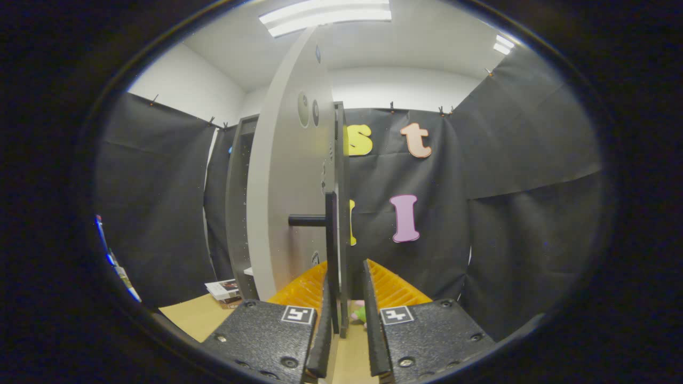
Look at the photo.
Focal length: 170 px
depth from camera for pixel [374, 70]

~1360 millimetres

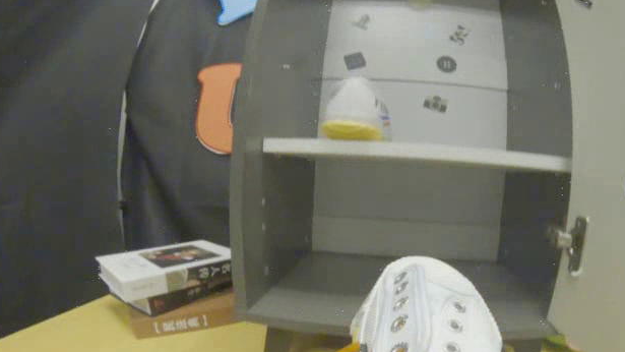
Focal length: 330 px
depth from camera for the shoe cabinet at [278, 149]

~364 millimetres

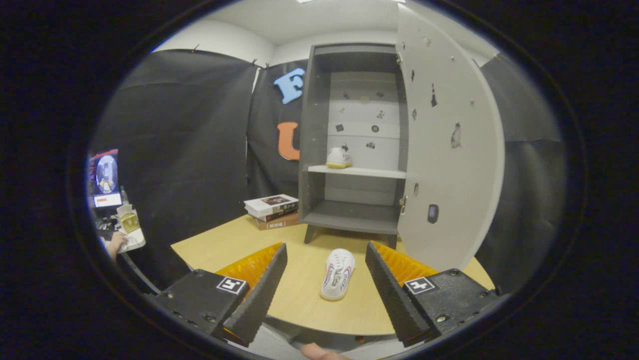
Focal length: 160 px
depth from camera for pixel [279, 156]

~1055 millimetres

